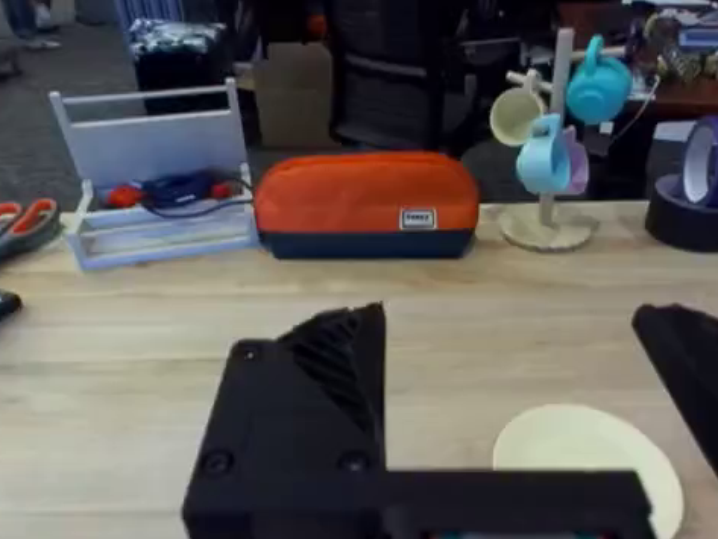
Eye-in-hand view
Give me the depth of the spot at (296, 272).
Answer: ~56.5 cm
I'd like to know which is nearer the camera: the spot at (295, 149) or the spot at (245, 201).
Answer: the spot at (245, 201)
The spot at (389, 242) from the spot at (113, 217), distance?
Answer: ~29.3 cm
